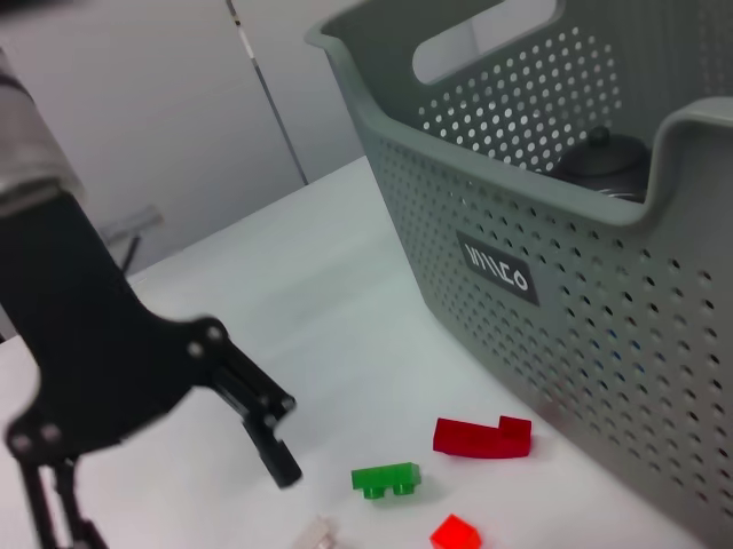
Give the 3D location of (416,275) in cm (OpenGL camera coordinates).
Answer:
(2.7, 0.2, -43.0)

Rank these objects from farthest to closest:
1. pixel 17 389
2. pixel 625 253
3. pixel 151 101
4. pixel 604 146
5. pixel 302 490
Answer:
pixel 151 101, pixel 17 389, pixel 604 146, pixel 302 490, pixel 625 253

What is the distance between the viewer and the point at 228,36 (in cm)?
75.5

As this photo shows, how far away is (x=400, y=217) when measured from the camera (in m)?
0.39

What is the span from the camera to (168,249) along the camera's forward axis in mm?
822

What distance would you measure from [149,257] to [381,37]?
50.1 cm

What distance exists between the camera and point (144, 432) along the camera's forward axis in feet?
1.52

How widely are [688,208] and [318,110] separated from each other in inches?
27.15

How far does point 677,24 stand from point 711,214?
35.8 cm

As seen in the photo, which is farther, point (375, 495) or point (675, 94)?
point (675, 94)

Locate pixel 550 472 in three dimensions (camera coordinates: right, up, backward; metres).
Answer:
(0.083, -0.091, -0.328)

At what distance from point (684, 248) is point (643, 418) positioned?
0.10 meters

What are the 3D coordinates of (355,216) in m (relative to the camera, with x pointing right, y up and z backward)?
(-0.016, 0.056, -0.620)

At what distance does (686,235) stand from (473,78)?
0.29 meters

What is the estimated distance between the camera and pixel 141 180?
77.6 centimetres

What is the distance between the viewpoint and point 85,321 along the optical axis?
25.9 cm

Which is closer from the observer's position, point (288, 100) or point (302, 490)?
point (302, 490)

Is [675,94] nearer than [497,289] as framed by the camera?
No

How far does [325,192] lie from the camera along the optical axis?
2.248 ft

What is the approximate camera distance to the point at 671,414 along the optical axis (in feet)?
0.79

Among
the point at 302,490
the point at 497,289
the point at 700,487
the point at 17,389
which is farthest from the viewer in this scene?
the point at 17,389

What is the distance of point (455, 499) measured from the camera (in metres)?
0.33

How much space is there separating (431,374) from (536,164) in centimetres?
17.9
